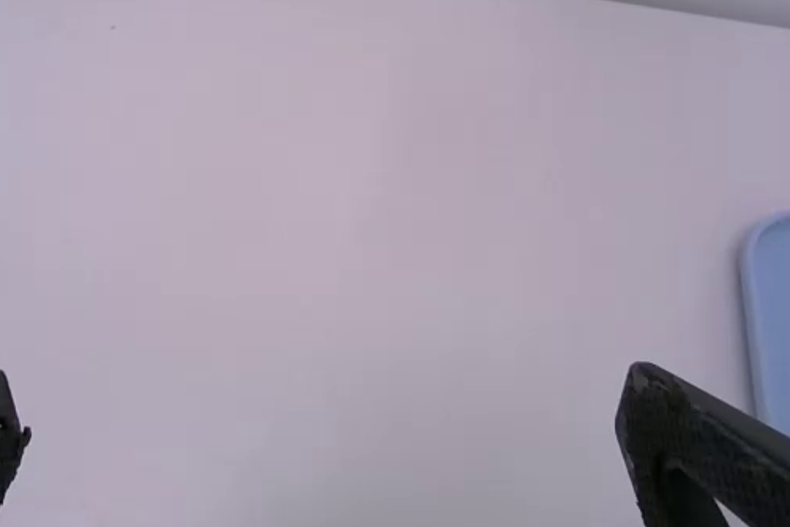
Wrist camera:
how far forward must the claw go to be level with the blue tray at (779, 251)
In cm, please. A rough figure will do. 18 centimetres
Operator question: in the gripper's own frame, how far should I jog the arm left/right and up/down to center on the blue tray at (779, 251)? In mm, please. right 220 millimetres, down 87 millimetres
